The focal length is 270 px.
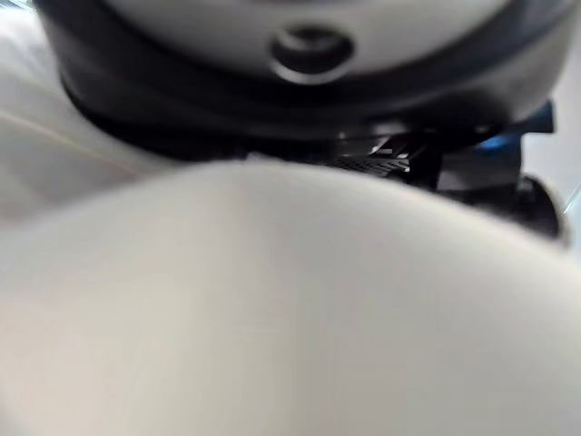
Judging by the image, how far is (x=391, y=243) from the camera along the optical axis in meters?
0.077

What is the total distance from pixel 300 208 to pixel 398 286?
34mm

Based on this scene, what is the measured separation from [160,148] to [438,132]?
0.244 feet

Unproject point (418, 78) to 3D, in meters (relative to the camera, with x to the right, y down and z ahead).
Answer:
(0.025, -0.033, 0.058)

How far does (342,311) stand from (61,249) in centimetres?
7.3

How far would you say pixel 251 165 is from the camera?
81 millimetres

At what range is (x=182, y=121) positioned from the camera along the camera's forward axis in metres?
0.064

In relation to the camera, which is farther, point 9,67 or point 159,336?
point 9,67

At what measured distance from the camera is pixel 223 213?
7.5cm

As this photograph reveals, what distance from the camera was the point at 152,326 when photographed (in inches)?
2.51

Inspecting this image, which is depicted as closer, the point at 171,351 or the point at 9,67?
the point at 171,351

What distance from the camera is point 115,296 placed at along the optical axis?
0.065 metres

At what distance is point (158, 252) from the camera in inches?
2.77

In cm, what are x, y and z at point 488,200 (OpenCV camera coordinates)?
(6.0, -1.1, 8.7)

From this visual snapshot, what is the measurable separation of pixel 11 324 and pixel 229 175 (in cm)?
6.1

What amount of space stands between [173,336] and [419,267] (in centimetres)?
6.7

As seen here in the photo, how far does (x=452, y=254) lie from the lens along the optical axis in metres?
0.133

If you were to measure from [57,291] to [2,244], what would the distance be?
2.0 cm

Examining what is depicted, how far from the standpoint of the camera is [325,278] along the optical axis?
0.069 meters

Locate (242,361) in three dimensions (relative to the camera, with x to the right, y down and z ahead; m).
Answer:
(-0.014, 0.030, 0.064)

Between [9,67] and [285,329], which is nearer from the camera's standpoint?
[285,329]
